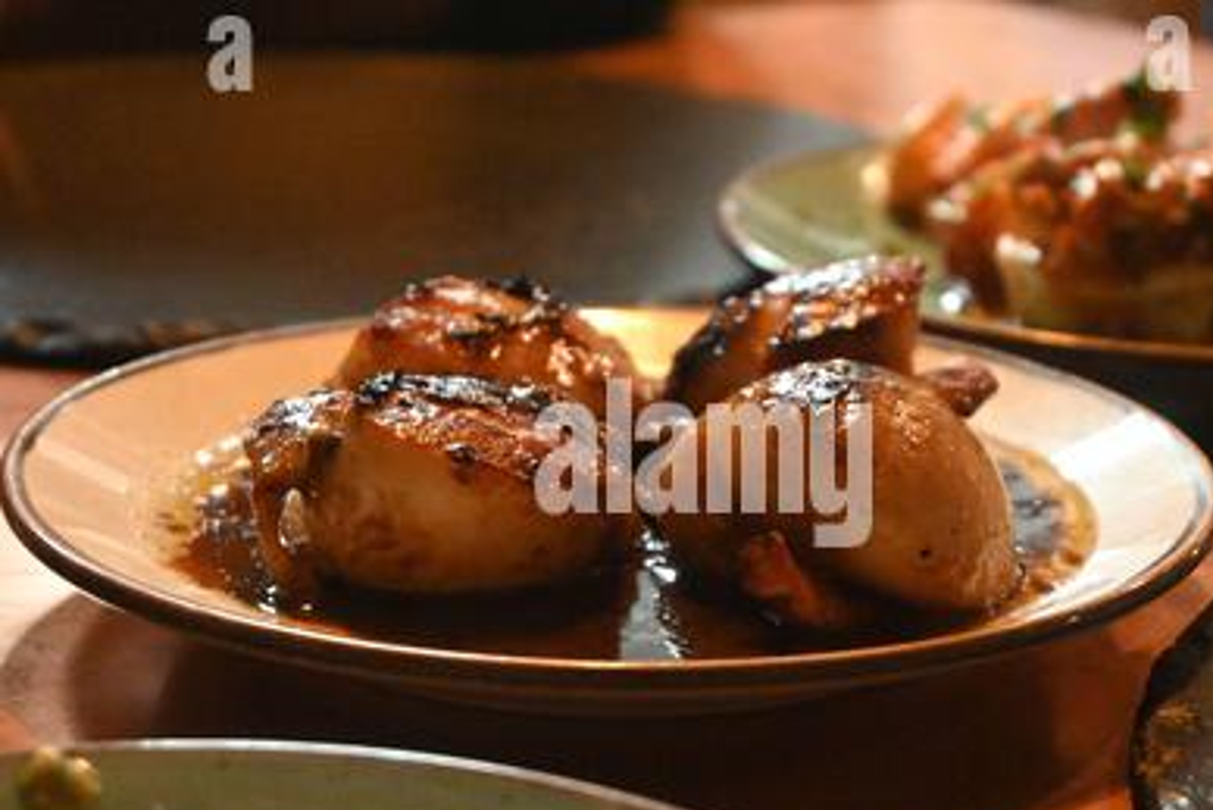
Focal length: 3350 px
depth to the glazed scallop seen at x=414, y=489: 469 mm
d(the glazed scallop seen at x=414, y=489, point x=861, y=736): 73 mm
measured distance point x=748, y=542 to point x=1051, y=573: 56 mm
point x=748, y=542 observed depth: 471 mm
